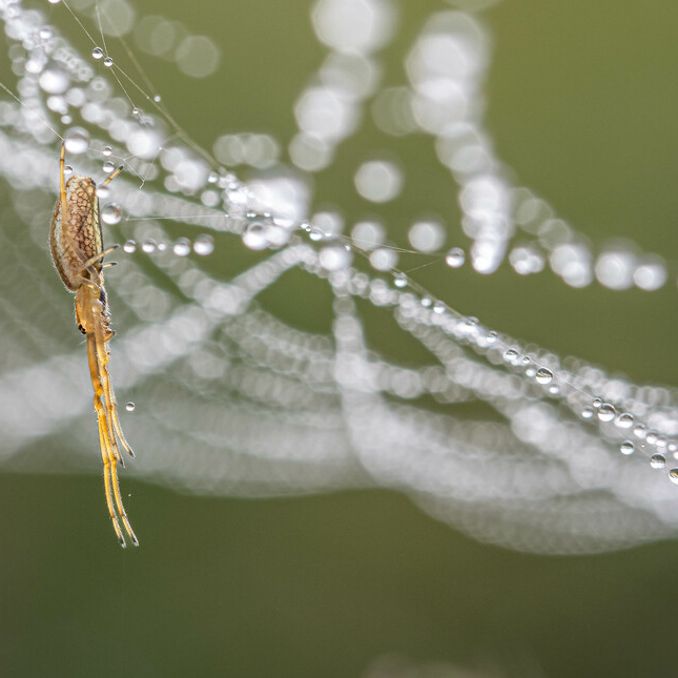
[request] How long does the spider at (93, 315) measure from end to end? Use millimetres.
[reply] approximately 25 mm
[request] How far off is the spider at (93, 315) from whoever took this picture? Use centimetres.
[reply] approximately 7 cm
